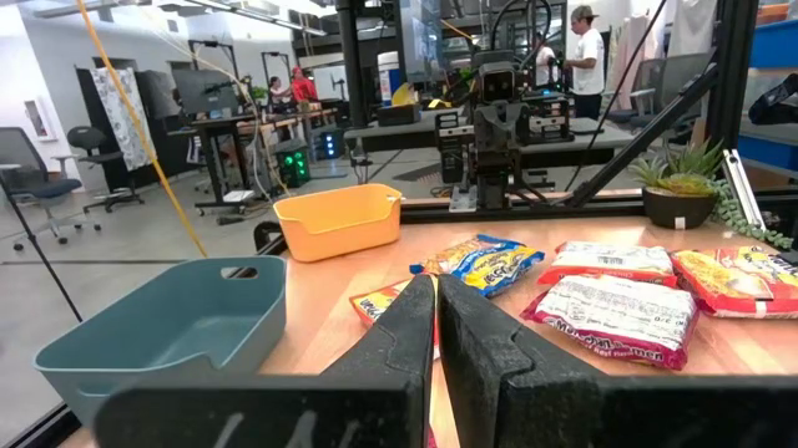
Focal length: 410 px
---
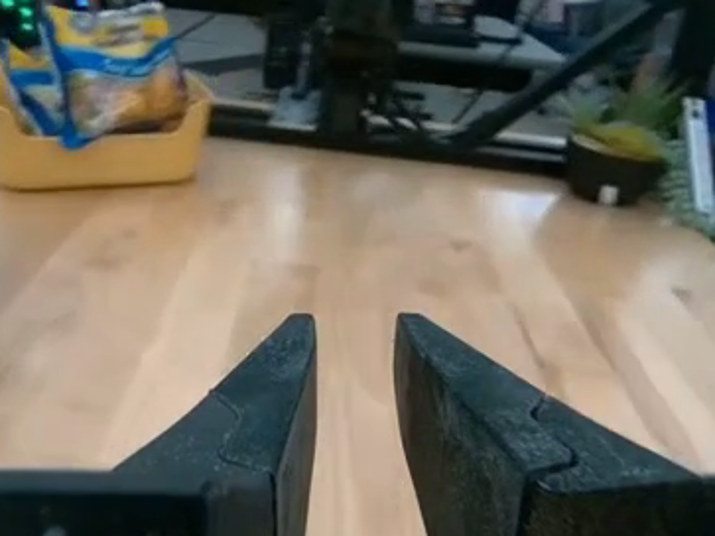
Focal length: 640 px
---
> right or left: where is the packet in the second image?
left
